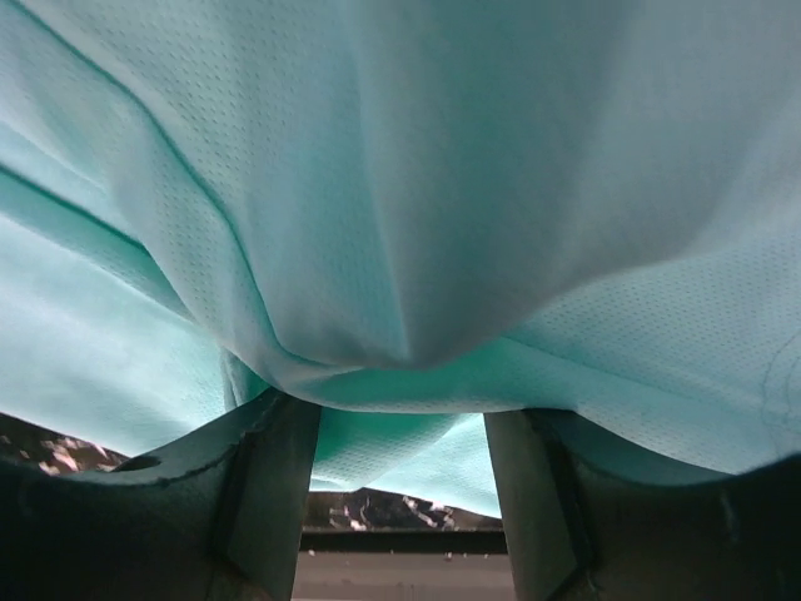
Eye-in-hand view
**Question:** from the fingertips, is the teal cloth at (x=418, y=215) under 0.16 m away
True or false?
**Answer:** true

